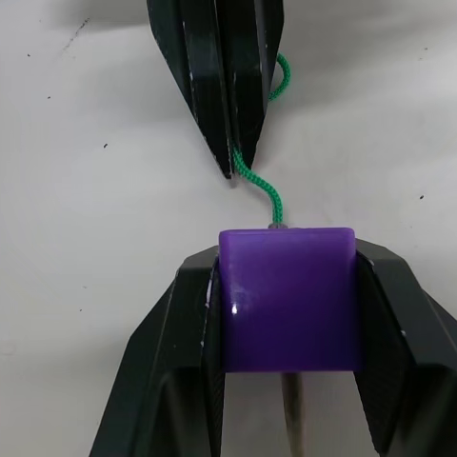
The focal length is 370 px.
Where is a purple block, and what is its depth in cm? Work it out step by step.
Position in the image: (288, 298)
Edges: (287, 228), (291, 371)
Apparent size = √((291 − 287)² + (371 − 228)²) = 143 px
Actual size ≈ 3.0 cm
Distance from the camera = focal length × actual size / apparent size = 370 × 3.0 / 143 = 7.8 cm
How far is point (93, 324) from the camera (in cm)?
10.3
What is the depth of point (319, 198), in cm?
10.9
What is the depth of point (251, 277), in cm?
7.8
